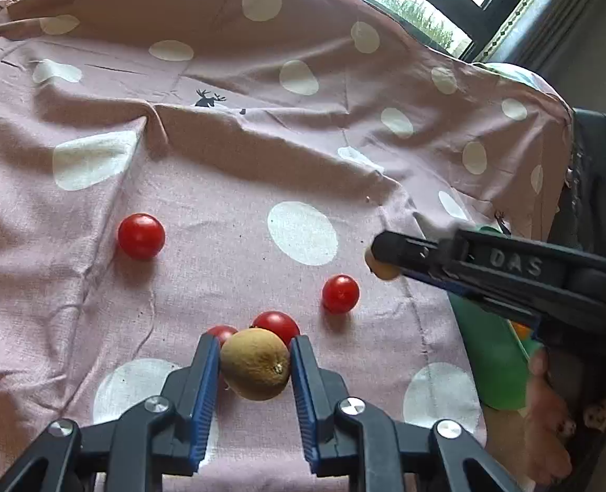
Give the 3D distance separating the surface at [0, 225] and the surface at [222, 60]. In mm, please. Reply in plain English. The estimated distance from the surface at [222, 60] to the surface at [0, 225] is 384mm.
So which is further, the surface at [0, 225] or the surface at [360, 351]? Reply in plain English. Checking the surface at [0, 225] against the surface at [360, 351], the farther from the camera turns out to be the surface at [360, 351].
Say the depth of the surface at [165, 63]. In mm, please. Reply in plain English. In this image, the depth of the surface at [165, 63] is roughly 354mm.
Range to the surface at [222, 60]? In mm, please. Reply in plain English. In this image, the depth of the surface at [222, 60] is roughly 407mm.
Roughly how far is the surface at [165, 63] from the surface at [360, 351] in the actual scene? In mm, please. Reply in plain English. The distance of the surface at [165, 63] from the surface at [360, 351] is about 414mm.
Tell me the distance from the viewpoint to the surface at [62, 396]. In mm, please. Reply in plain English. The estimated depth of the surface at [62, 396] from the camera is 94mm.
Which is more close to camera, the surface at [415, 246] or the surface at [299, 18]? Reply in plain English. Looking at the surface at [415, 246] and the surface at [299, 18], what sits nearer the lens is the surface at [415, 246].
